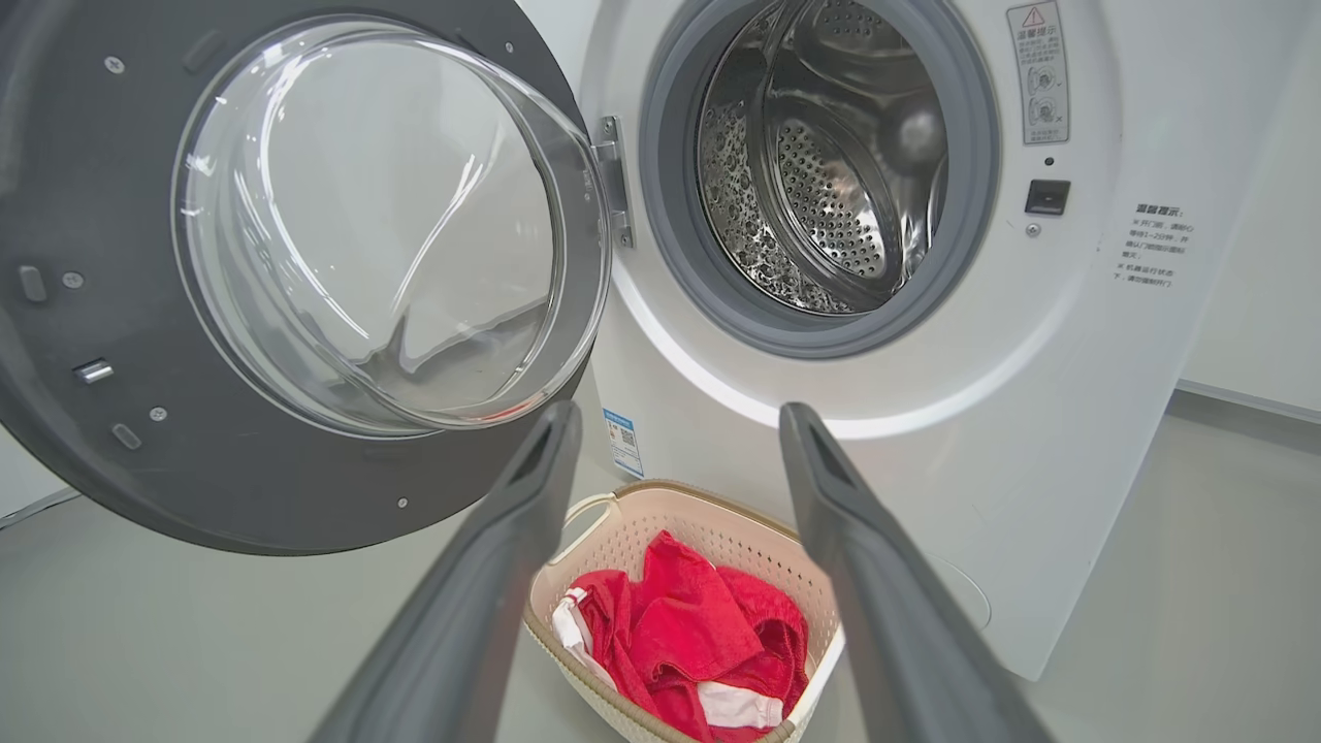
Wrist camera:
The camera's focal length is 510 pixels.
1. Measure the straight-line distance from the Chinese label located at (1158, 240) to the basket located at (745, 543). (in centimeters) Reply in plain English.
The distance separating the Chinese label located at (1158, 240) and the basket located at (745, 543) is roughly 41.7 cm.
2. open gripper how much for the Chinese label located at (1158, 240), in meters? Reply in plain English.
The Chinese label located at (1158, 240) is approximately 0.034 m in width.
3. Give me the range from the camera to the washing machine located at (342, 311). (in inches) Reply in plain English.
Looking through the camera, the washing machine located at (342, 311) is about 12.5 in away.
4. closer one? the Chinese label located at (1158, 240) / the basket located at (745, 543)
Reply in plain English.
Weighing the Chinese label located at (1158, 240) against the basket located at (745, 543) for camera distance, the nearer is the Chinese label.
